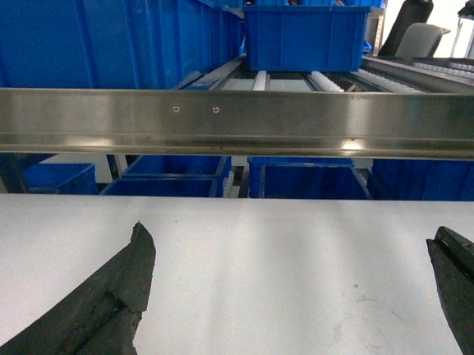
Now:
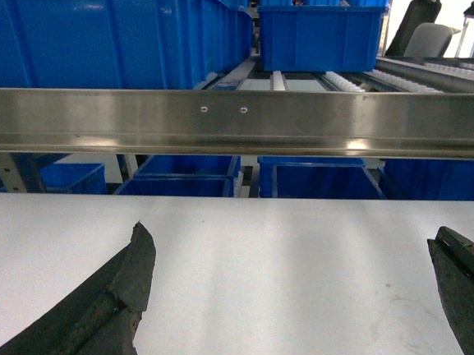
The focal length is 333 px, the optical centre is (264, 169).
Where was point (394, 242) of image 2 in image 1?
[367, 242]
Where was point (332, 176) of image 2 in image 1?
[321, 176]
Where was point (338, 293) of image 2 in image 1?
[305, 294]
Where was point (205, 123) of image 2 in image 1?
[178, 123]
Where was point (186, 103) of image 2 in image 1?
[158, 103]
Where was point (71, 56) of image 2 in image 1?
[43, 55]
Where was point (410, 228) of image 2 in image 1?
[384, 228]
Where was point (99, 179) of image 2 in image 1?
[89, 179]
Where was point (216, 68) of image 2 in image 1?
[199, 68]
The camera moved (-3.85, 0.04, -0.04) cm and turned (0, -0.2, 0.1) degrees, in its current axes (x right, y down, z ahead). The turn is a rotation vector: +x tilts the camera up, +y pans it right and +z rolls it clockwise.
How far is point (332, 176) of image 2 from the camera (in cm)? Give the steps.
Same point in image 1: (321, 176)
Lens distortion: small
With the camera's turn undone = (321, 176) rotated by (0, 0.2, -0.1) degrees = (322, 176)
Parallax in x = 322 - 332 = -10 px
Pixels from centre = 322 - 264 = 58 px
Depth = (focal length * move right - pixels from centre * move ahead) / parallax = (333 * (-3.85) - 58 * (-0.04)) / (-10) = (-1282.05 - (-2.32)) / (-10) = -1279.73 / (-10) = 128.0 cm
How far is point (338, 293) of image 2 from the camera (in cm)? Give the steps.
Same point in image 1: (305, 294)
Lens distortion: small
With the camera's turn undone = (305, 294) rotated by (0, 0.2, -0.1) degrees = (306, 294)
Parallax in x = 306 - 338 = -32 px
Pixels from centre = 306 - 264 = 42 px
Depth = (focal length * move right - pixels from centre * move ahead) / parallax = (333 * (-3.85) - 42 * (-0.04)) / (-32) = (-1282.05 - (-1.68)) / (-32) = -1280.37 / (-32) = 40.0 cm
